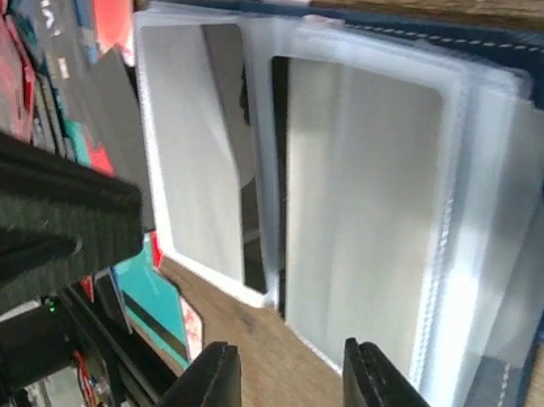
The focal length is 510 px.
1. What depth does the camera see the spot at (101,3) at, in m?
0.229m
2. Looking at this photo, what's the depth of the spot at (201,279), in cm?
23.8cm
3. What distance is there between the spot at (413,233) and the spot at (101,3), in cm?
18.6cm
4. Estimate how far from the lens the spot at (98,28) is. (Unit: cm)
24.0cm
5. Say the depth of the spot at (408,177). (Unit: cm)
10.9cm
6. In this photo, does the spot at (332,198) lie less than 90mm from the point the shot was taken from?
no
